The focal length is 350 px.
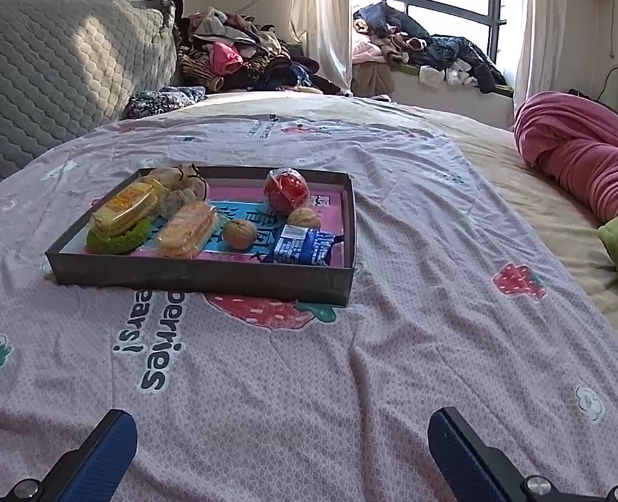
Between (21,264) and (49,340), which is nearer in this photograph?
(49,340)

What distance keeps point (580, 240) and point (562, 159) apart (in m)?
0.32

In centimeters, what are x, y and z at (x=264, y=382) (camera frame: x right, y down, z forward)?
(-2.7, 8.0, 20.4)

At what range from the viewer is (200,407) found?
18.2 centimetres

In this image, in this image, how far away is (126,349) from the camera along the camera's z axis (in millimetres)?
224

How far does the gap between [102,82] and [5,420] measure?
123.1 cm

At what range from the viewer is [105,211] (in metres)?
0.33

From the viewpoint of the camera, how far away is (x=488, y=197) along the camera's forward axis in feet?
1.70

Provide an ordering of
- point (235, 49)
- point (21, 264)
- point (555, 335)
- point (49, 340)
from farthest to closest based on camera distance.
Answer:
point (235, 49) > point (21, 264) > point (555, 335) > point (49, 340)

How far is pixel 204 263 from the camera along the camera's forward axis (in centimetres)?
27.8

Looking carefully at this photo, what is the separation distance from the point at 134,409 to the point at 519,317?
30.9 cm

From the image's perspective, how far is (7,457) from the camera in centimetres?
12.5

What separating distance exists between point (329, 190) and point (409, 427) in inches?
13.82

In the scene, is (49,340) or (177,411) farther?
(49,340)

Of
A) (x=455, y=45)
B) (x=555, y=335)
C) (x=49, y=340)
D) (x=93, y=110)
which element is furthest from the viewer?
(x=455, y=45)

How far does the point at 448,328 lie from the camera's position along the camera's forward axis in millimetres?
256

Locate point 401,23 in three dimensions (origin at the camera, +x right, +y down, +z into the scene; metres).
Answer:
(0.817, -2.008, 2.532)

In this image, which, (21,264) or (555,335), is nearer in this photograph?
(555,335)

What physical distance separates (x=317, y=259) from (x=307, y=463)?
172 mm

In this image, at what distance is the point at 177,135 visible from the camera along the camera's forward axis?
2.348 feet

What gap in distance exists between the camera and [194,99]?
53.03 inches

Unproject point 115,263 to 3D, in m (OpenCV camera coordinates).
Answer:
(-0.172, 0.006, 0.283)

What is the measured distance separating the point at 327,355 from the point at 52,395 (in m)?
0.19
